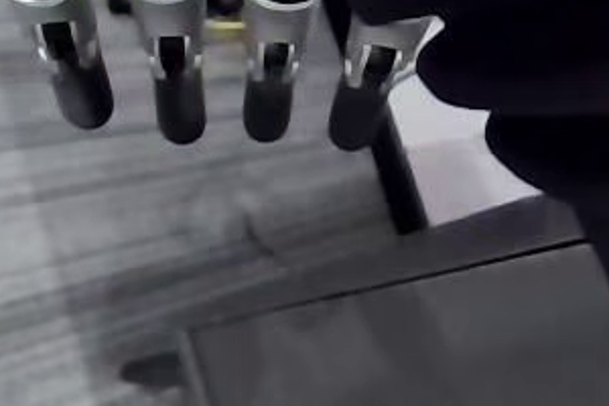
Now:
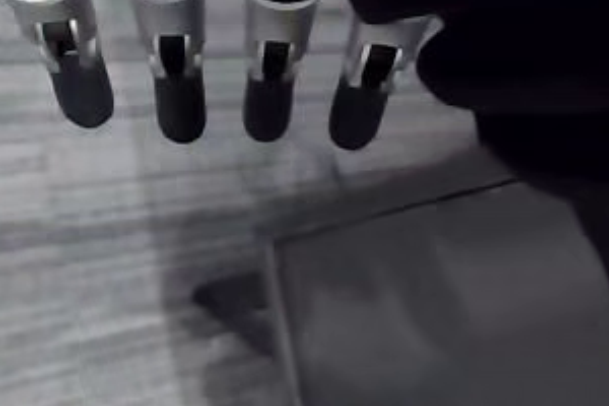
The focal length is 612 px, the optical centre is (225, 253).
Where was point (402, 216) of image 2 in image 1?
[297, 311]
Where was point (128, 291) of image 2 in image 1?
[52, 380]
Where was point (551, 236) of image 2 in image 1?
[424, 336]
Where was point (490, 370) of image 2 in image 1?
out of view
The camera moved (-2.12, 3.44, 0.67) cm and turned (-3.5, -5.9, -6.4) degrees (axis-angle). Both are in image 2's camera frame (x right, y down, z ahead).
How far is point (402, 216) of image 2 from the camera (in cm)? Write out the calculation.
In image 1: (297, 311)
Lens distortion: small
Corrected for the turn = (297, 311) rotated by (3.5, 5.9, 6.4) degrees = (356, 285)
Shift in y = 285 - 216 = 69 px
Pixels from centre = 285 - 253 = 32 px
Depth = (focal length × move down - pixels from centre × move ahead) / shift = (612 × 3.44 - 32 × 0.67) / 69 = (2105.28 - 21.44) / 69 = 2083.84 / 69 = 30.2 cm
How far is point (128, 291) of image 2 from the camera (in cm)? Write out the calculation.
In image 1: (52, 380)
Lens distortion: small
Corrected for the turn = (52, 380) rotated by (3.5, 5.9, 6.4) degrees = (109, 323)
Shift in y = 323 - 291 = 32 px
Pixels from centre = 323 - 253 = 70 px
Depth = (focal length × move down - pixels from centre × move ahead) / shift = (612 × 3.44 - 70 × 0.67) / 32 = (2105.28 - 46.9) / 32 = 2058.38 / 32 = 64.3 cm
